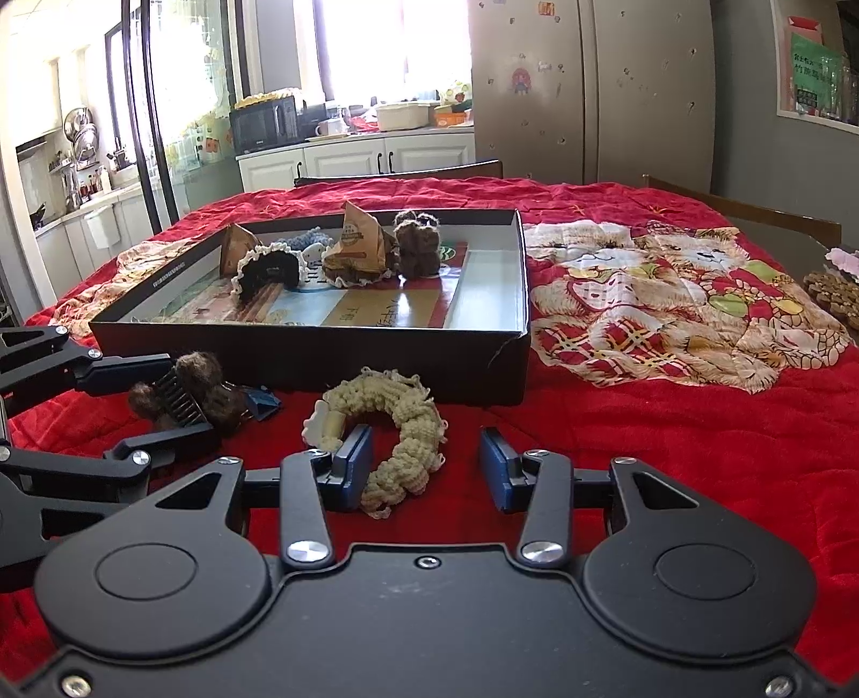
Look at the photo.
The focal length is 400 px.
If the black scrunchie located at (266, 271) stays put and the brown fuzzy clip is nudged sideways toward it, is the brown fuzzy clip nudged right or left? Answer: left
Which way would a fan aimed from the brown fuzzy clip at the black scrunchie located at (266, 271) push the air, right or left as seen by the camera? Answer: left
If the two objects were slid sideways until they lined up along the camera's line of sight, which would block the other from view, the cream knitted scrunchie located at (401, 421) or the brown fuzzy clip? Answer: the cream knitted scrunchie
